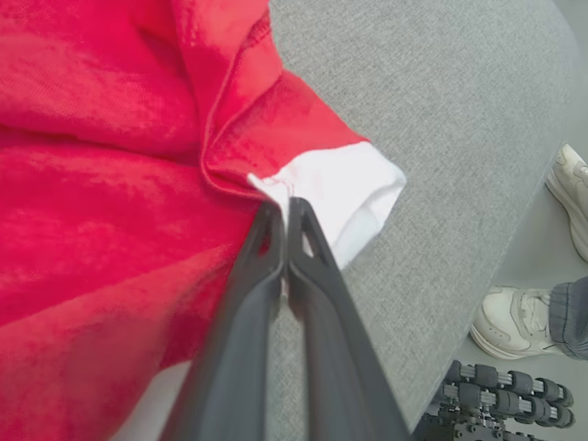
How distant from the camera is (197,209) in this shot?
12.7 centimetres

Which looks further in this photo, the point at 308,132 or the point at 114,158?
the point at 308,132

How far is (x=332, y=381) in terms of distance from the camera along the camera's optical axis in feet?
0.209

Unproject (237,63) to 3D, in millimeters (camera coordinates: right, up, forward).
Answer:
(-20, 55, 127)

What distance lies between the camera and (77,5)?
0.125m

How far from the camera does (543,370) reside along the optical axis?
2.316ft

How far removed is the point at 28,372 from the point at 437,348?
0.166m

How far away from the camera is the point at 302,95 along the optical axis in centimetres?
14.8

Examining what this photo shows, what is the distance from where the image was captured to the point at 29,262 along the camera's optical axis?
0.105m

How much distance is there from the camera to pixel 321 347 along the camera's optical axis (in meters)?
0.069

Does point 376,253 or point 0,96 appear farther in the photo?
point 376,253

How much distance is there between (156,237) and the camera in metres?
0.123

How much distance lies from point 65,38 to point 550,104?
331 millimetres

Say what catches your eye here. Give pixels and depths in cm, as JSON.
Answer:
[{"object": "white cuff", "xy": [351, 194], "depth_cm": 14.0}]

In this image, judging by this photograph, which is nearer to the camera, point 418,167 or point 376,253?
point 376,253

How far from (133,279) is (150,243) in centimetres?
1.4

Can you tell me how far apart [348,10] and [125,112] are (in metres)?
0.145

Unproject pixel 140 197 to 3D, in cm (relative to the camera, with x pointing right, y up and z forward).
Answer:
(-5.0, 0.7, 12.0)
